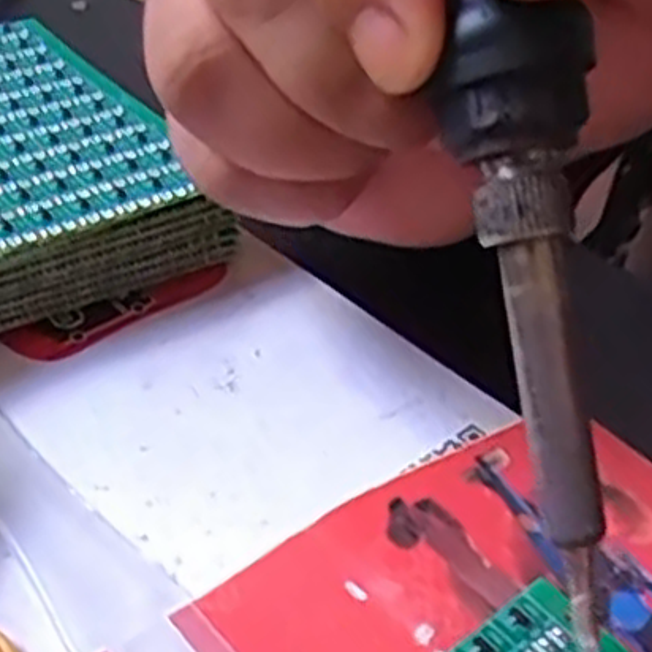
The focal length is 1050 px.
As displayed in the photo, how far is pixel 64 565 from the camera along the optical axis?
0.543 ft

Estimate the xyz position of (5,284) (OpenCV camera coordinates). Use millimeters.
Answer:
(-62, -8, 200)

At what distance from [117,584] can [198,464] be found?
0.03 metres

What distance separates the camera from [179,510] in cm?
17.7

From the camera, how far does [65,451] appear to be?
0.18m

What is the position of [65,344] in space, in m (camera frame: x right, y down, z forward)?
(-0.053, 0.004, 0.210)

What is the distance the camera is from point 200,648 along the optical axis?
15.5 centimetres

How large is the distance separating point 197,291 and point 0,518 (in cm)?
7.5

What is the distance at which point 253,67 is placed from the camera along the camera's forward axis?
16.1 centimetres

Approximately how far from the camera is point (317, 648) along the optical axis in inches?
6.19

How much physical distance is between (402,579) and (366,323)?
0.07 meters

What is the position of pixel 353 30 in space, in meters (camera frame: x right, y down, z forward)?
(0.003, -0.040, 0.147)

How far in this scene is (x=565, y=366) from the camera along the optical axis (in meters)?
0.15

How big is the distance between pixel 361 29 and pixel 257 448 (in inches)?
3.15

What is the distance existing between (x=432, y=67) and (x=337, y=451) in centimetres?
7.7

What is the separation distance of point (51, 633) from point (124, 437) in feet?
0.15

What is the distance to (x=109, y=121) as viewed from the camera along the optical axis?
0.24m

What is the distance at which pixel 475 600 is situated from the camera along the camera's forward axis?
0.17m
